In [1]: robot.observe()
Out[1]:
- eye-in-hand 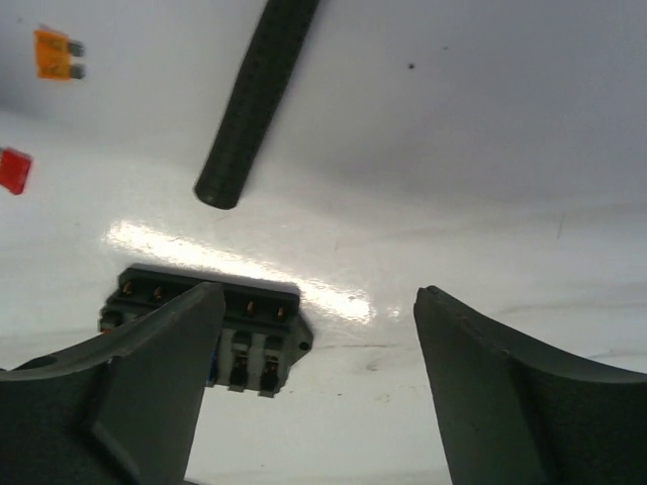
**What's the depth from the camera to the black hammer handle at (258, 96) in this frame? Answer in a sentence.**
It's roughly 16.2cm from the lens.

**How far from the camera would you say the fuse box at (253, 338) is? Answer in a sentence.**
I'd estimate 19.1cm.

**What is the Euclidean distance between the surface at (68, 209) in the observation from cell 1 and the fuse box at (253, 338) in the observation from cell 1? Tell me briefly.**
Estimated: 11.4cm.

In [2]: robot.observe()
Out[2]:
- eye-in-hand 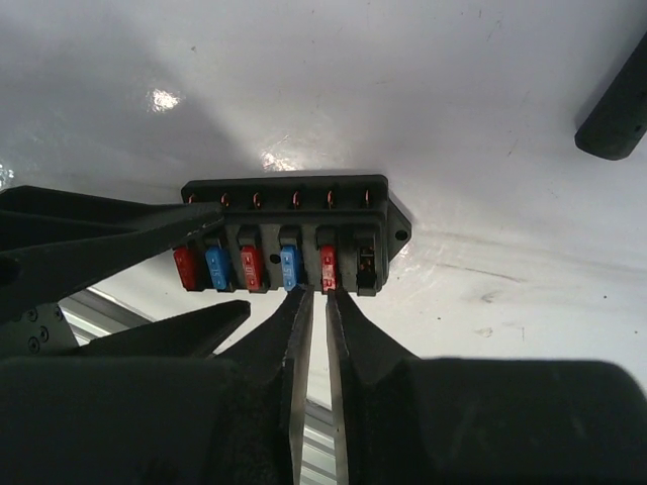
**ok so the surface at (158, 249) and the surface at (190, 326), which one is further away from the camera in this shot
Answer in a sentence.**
It's the surface at (190, 326).

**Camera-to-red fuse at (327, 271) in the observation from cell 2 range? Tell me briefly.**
Somewhere near 16.1cm.

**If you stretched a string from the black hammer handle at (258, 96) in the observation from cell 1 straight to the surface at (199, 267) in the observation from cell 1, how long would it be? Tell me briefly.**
Somewhere around 9.3cm.

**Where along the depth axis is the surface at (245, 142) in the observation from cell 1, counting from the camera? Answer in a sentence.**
I'd estimate 16.9cm.

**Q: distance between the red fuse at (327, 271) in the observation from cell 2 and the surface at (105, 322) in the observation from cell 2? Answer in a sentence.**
The distance is about 17.7cm.

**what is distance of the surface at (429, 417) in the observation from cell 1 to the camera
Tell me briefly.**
23.7cm from the camera.

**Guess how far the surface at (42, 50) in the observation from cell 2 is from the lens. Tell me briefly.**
Estimated at 16.6cm.

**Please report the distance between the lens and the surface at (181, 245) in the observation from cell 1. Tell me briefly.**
About 20.3cm.

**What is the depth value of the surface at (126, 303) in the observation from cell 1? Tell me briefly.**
19.2cm.

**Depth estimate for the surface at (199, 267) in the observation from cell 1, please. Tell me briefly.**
Estimated at 20.7cm.

